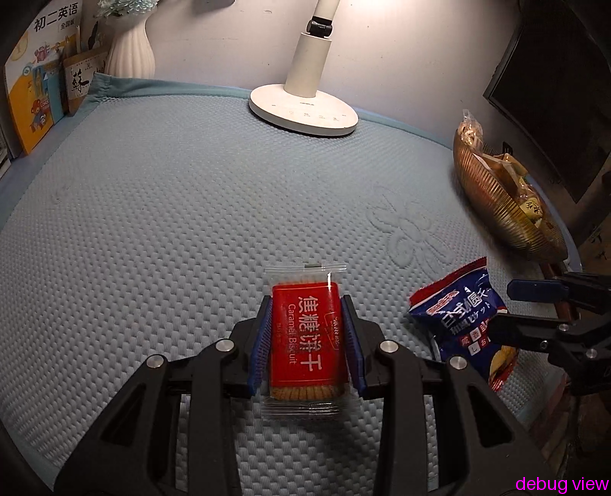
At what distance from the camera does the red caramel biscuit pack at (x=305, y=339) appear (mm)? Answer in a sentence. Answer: That's 100 mm.
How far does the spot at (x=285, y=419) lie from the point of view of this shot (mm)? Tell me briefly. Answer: 92 mm from the camera.
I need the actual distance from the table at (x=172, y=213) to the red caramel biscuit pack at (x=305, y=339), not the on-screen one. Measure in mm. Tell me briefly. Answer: roughly 127 mm
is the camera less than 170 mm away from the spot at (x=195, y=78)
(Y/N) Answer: N
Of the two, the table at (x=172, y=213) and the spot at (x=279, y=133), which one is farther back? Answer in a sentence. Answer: The spot at (x=279, y=133) is further.
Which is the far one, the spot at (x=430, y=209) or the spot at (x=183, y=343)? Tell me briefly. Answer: The spot at (x=430, y=209), by depth.
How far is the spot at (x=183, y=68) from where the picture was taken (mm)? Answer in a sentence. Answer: It's 285 mm away.
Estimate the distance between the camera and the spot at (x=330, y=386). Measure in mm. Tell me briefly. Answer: 90 mm.
